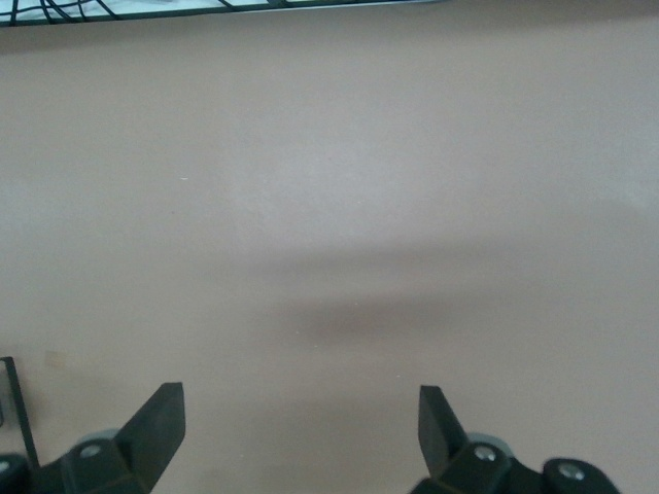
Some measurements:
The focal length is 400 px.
Depth reading at the spot at pixel (409, 329) (cm)?
55.0 cm
What's the distance to the spot at pixel (109, 260) from the camera position (cm)?
55.2 cm
Depth to the spot at pixel (437, 269), please. I need it in cm.
54.1 cm
How much is the distance from the spot at pixel (109, 260) to the spot at pixel (405, 193) (cm)?
41.8 cm
Find the depth of the spot at pixel (535, 151). I need it in cm.
52.1 cm
camera to the spot at pixel (296, 212) distance pls
I need it in cm.
53.9 cm
What's the camera depth reading for the spot at pixel (405, 193) (cm)?
53.2 cm
